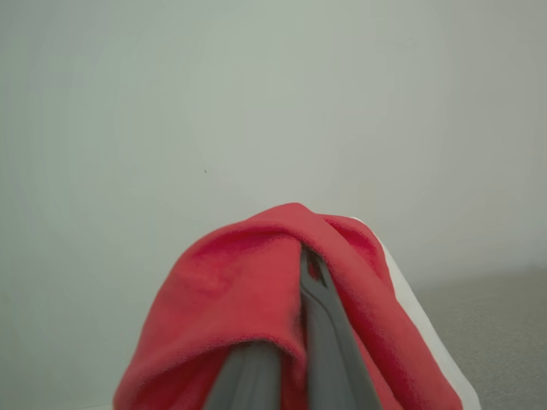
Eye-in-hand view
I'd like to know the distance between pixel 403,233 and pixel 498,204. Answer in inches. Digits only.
10.7
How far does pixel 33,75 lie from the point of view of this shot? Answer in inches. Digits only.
19.5
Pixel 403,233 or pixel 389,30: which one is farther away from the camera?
pixel 403,233
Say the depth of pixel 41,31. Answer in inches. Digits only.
19.0
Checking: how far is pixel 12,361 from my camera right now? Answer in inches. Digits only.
22.7
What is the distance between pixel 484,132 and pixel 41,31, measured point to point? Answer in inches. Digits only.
34.4
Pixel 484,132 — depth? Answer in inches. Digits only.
23.7
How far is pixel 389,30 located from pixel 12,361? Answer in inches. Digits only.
40.3
